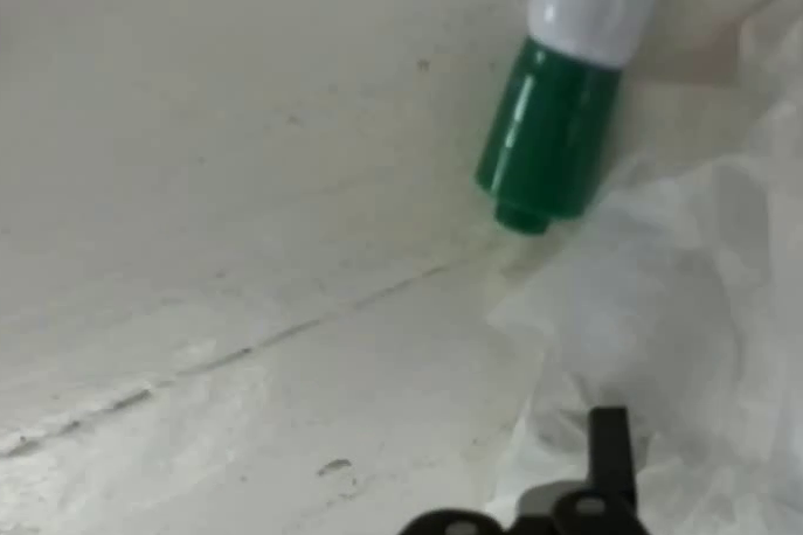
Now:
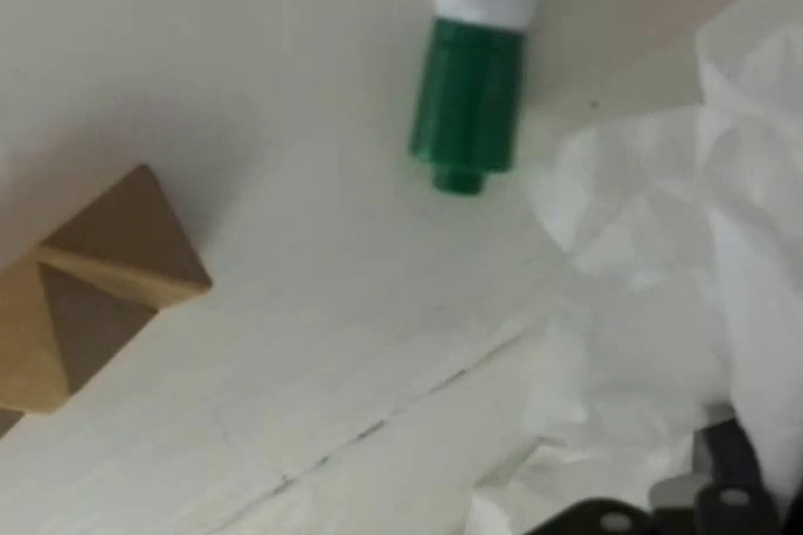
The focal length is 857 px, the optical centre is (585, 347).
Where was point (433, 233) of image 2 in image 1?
[211, 186]
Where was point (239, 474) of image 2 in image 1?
out of view
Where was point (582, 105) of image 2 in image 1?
[407, 61]
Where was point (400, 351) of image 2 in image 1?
[168, 316]
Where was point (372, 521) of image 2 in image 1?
[132, 497]
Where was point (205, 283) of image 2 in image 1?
out of view
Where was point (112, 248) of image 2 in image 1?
out of view
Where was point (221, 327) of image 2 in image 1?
out of view
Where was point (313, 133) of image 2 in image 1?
[54, 44]
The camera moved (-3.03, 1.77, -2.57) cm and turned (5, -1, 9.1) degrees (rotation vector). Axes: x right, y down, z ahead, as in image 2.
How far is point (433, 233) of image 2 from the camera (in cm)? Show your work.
Same point in image 1: (211, 186)
Lens distortion: small
Corrected for the turn = (211, 186) rotated by (-5, 1, -9.1) degrees = (218, 322)
Disparity in x = 218 - 433 = -215 px
Pixels from centre = 218 - 585 = -367 px
Depth = (focal length * move right - pixels from centre * move ahead) / disparity = (857 * (-3.03) - (-367) * (-2.57)) / (-215) = (-2596.71 - 943.19) / (-215) = -3539.9 / (-215) = 16.5 cm
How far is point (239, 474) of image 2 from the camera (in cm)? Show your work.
Same point in image 1: out of view, so can't triangulate
Depth by eye ≈ 17.5 cm
